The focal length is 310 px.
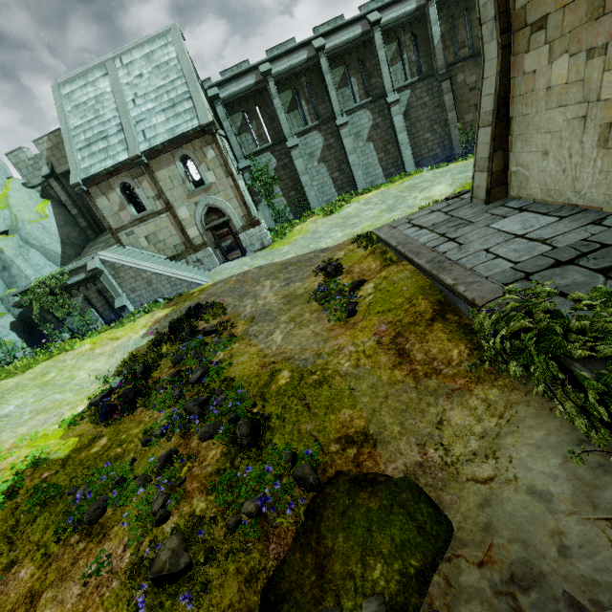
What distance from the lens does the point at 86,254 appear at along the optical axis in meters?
20.5

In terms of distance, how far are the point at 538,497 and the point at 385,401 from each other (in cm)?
252

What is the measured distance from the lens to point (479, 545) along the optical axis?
3.29 meters

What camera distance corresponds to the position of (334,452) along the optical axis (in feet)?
16.7

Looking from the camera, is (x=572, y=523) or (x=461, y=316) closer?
(x=572, y=523)

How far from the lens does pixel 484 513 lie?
3.53 m

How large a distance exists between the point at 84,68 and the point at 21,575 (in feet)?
81.7

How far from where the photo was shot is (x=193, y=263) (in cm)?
1992

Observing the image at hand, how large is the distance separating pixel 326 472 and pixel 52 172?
26.7 m

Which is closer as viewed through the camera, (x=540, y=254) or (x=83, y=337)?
(x=540, y=254)

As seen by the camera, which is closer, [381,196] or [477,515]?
[477,515]

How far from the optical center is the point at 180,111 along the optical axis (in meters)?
17.3

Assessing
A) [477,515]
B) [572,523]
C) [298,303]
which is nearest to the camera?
[572,523]

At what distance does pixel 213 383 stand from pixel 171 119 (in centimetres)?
1631

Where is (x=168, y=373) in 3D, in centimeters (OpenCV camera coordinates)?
(-444, 218, 991)

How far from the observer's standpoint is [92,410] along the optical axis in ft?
31.3

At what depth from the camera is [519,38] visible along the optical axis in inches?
275

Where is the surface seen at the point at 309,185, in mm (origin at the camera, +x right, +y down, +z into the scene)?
(245, -8794, 22422)

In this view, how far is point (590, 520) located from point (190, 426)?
22.2 feet

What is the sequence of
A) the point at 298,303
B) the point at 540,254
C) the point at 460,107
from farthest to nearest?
1. the point at 460,107
2. the point at 298,303
3. the point at 540,254

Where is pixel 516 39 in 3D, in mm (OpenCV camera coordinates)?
(4867, -6147, 7062)

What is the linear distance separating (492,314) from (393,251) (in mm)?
5628

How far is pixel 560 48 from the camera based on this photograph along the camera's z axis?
6.12m
